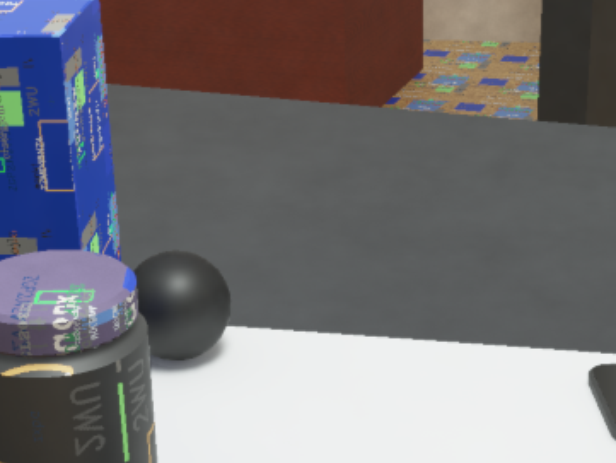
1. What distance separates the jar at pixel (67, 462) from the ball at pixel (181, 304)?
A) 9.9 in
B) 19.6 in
A) 9.9 in
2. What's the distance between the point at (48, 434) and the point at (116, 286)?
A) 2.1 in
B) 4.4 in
A) 2.1 in
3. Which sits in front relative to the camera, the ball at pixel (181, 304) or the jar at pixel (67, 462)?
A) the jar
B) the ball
A) the jar
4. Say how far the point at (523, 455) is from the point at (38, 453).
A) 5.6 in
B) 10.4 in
B) 10.4 in
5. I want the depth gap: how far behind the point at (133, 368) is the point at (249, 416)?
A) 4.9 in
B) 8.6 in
B) 8.6 in
